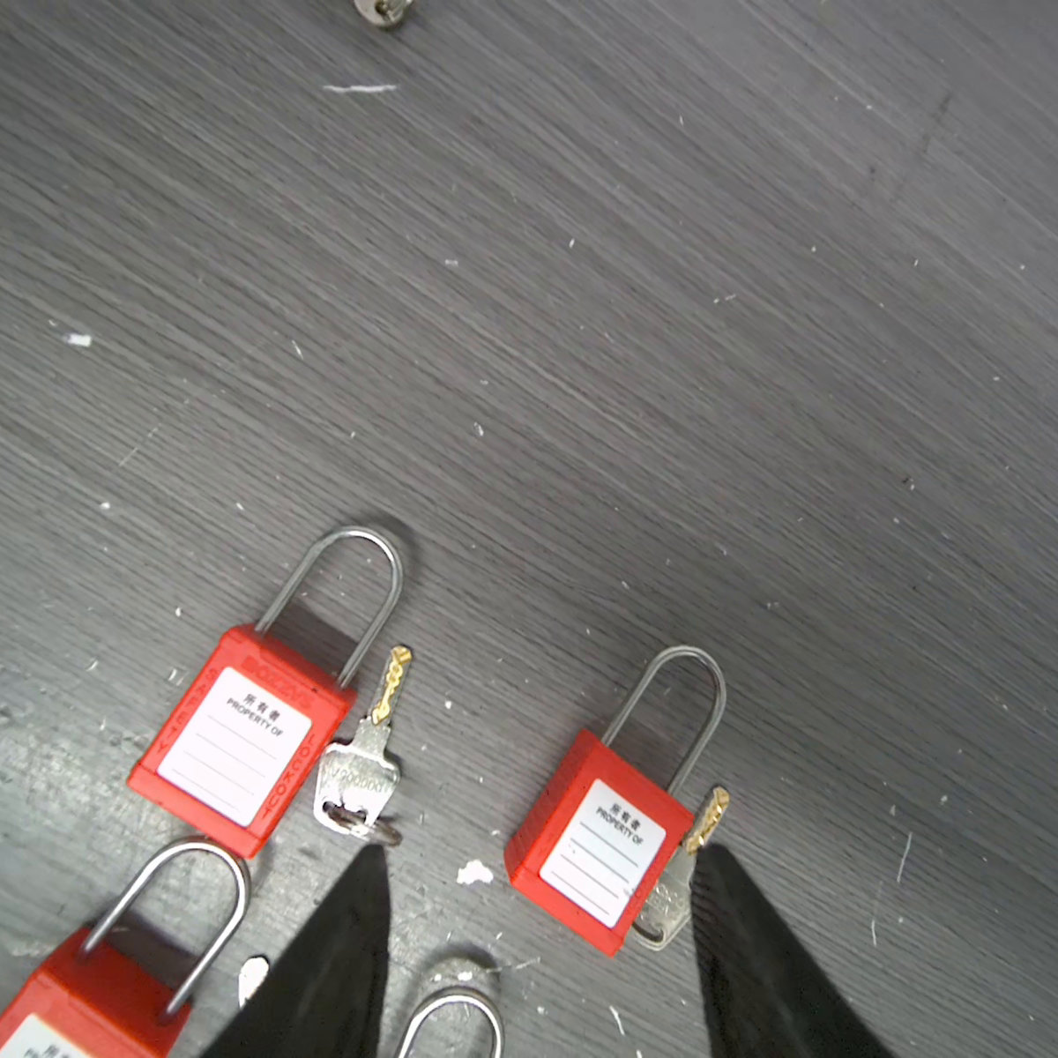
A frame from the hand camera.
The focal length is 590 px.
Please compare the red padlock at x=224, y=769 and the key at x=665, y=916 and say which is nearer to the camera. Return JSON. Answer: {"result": "red padlock"}
